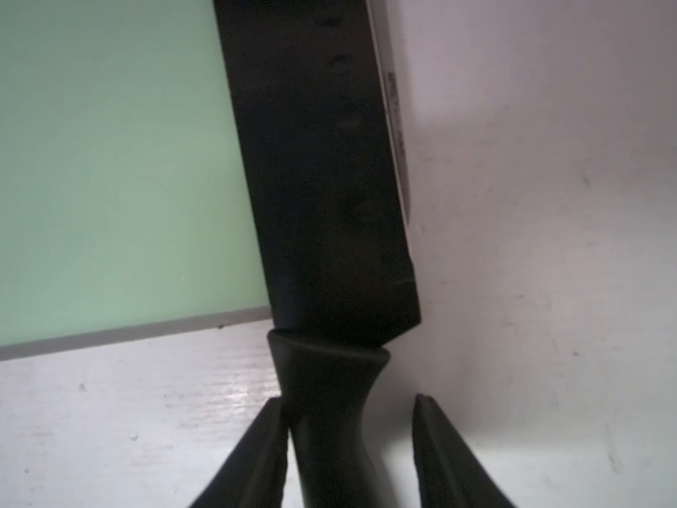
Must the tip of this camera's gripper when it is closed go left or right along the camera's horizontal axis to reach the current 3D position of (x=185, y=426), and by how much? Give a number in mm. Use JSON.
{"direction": "left", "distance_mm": 59}

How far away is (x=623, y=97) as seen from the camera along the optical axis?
0.269ft

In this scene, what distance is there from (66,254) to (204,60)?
0.075 metres

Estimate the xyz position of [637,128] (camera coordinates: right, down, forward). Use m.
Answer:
(0.090, -0.035, 0.083)

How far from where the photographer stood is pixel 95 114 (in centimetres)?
9.1

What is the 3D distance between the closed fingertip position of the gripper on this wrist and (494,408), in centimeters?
5.1

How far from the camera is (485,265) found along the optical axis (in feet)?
0.299

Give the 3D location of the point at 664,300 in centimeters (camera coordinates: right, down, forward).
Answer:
(10.5, 1.4, 8.9)

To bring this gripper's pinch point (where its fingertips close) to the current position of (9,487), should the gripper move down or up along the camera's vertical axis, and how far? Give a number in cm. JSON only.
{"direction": "down", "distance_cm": 3.4}

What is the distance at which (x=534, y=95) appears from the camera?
0.084m

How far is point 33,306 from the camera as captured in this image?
101 millimetres

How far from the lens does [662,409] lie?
0.093 meters

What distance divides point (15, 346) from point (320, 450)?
4.46 inches

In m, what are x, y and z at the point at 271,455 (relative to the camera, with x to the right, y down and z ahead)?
(-0.018, 0.051, 0.078)

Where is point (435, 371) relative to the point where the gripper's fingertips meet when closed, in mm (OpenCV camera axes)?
(30, -13, 2)

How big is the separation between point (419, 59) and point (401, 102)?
0.040 feet

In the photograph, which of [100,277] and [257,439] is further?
[100,277]

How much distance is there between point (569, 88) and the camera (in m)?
0.083

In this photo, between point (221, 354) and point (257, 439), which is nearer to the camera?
point (257, 439)

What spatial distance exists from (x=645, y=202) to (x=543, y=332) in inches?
1.91

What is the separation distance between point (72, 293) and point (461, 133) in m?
0.138

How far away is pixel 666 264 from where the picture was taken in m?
0.087

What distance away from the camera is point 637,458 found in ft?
0.315

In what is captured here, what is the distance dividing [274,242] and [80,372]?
8.8cm
